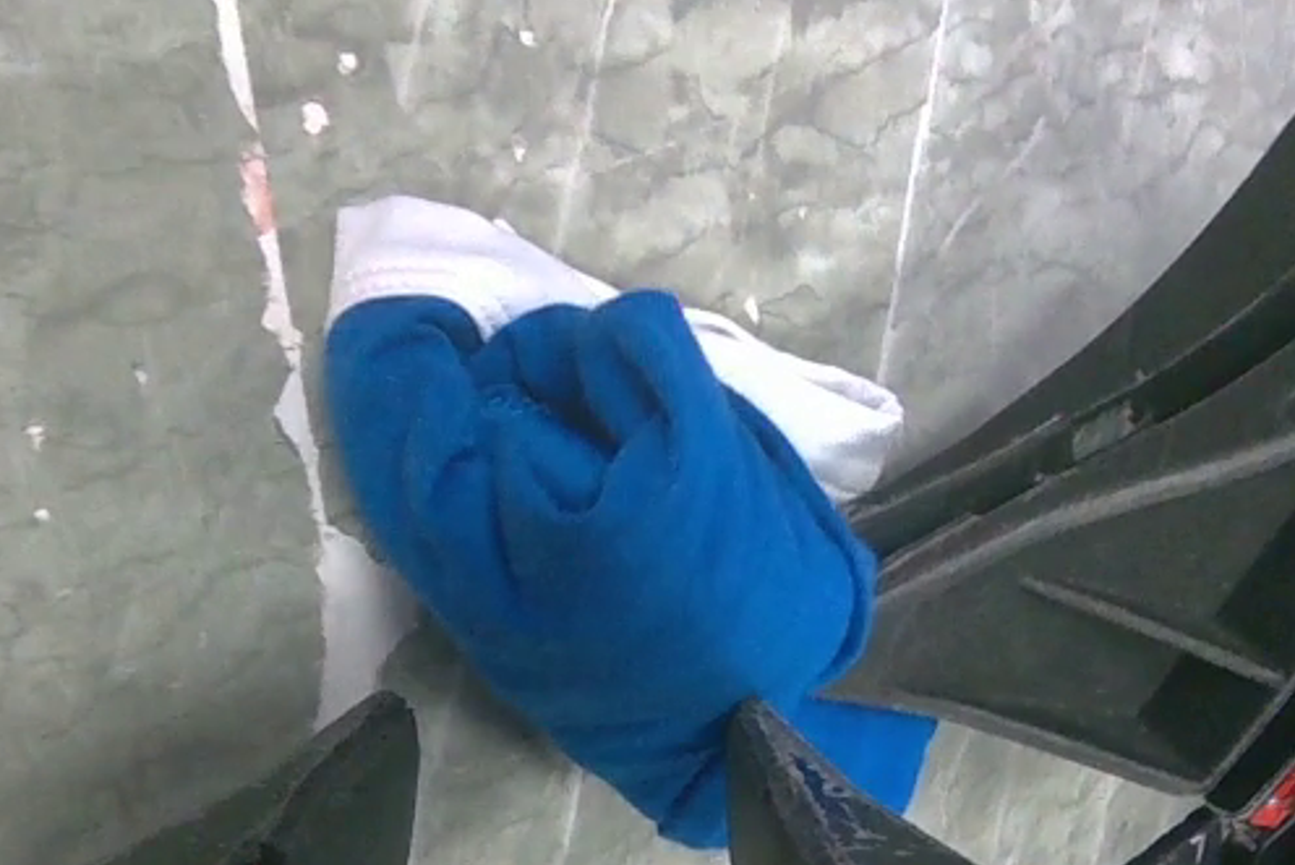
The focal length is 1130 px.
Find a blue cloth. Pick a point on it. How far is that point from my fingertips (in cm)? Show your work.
Where the fingertips would meet: pixel (566, 715), depth ≈ 14.9 cm
Blue cloth: pixel (612, 534), depth ≈ 12.9 cm
Forward = object depth - fingertip depth = 12.9 - 14.9 = -2.0 cm
Right of the fingertips ≈ 0.6 cm
Down from the fingertips ≈ -2.3 cm
Straight-line distance = √(forward² + right² + down²) = √((-2.0)² + 0.6² + (-2.3)²) = 3.1 cm
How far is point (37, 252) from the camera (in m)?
0.125
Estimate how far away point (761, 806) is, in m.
0.125
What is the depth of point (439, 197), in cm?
15.4
